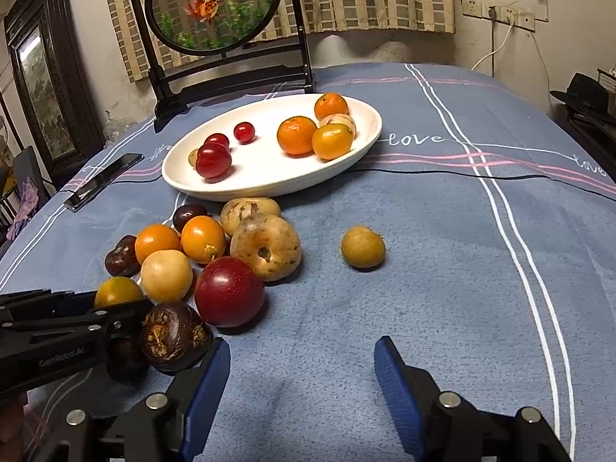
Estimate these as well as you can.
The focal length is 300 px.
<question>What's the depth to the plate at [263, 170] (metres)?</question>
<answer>0.296 metres</answer>
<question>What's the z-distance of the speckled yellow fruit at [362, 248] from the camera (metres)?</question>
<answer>0.180 metres</answer>
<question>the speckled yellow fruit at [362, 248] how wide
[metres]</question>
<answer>0.028 metres</answer>
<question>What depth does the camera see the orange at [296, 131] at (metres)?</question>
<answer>0.281 metres</answer>
